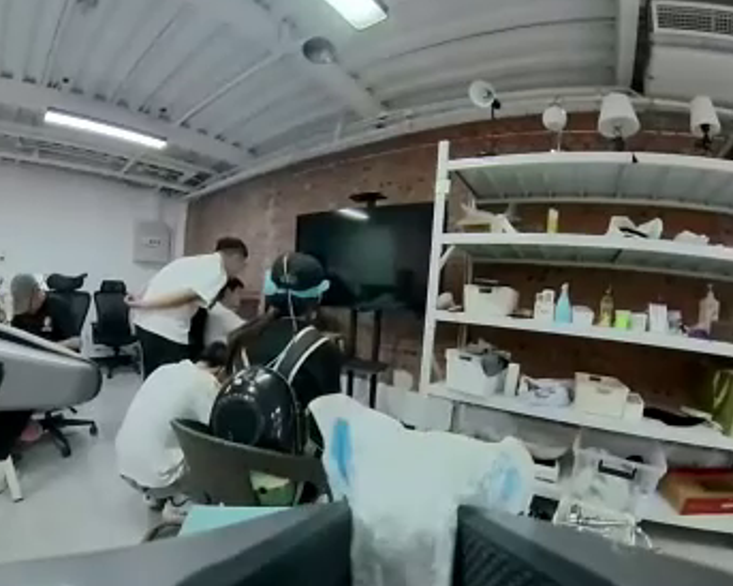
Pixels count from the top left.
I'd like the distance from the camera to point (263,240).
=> 360.0 centimetres.
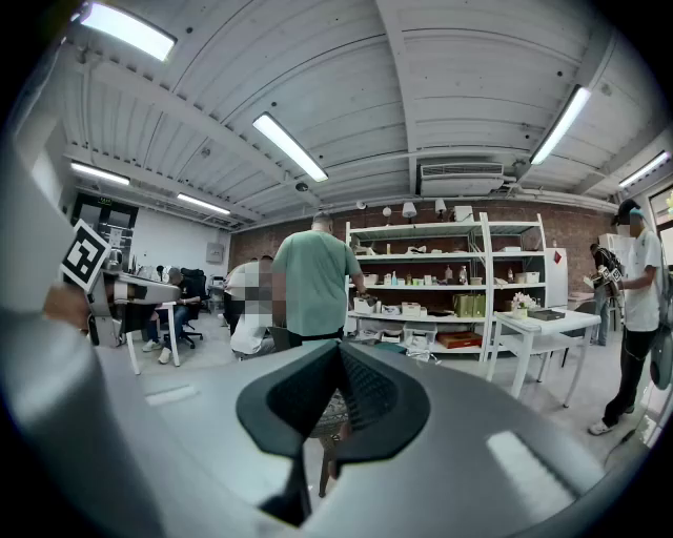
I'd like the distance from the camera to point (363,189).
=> 295.6 centimetres.
